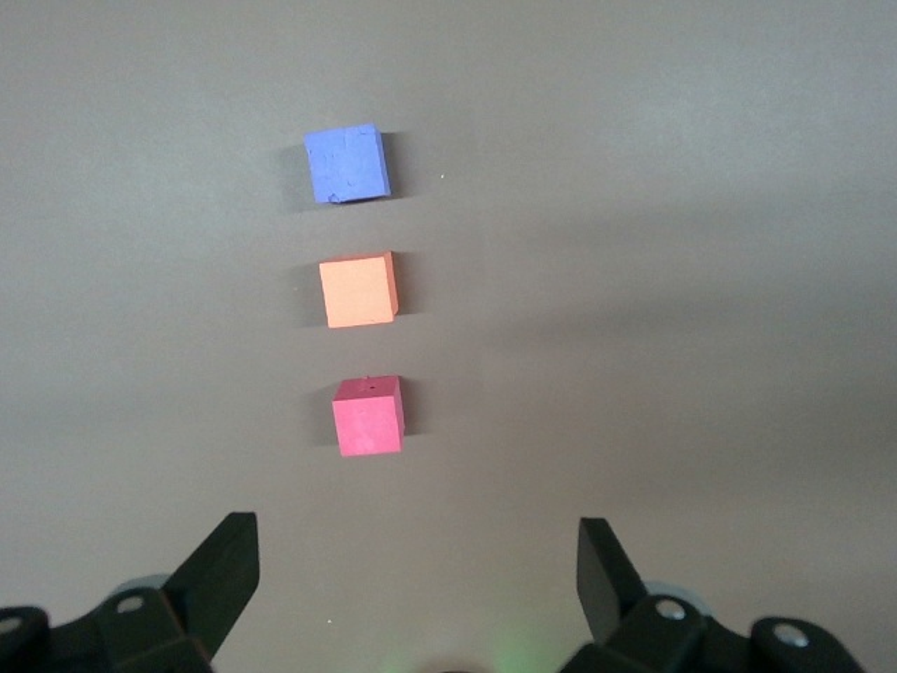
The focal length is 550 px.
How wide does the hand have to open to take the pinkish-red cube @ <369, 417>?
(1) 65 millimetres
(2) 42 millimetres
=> (1) 65 millimetres
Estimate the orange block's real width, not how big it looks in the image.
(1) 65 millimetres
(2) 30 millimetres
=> (1) 65 millimetres
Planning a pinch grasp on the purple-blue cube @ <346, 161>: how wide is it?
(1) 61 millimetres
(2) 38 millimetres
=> (1) 61 millimetres
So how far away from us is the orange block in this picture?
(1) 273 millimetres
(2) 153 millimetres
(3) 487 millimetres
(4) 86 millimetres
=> (3) 487 millimetres
